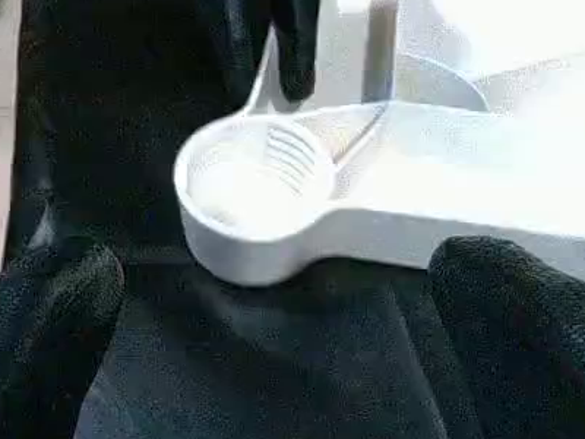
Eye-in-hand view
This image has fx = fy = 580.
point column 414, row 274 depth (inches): 9.3
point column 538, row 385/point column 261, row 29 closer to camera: point column 538, row 385
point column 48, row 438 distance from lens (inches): 2.8
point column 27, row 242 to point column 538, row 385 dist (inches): 7.8
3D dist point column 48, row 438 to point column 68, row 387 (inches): 0.3
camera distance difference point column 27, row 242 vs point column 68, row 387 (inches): 5.7
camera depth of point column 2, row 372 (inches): 2.5
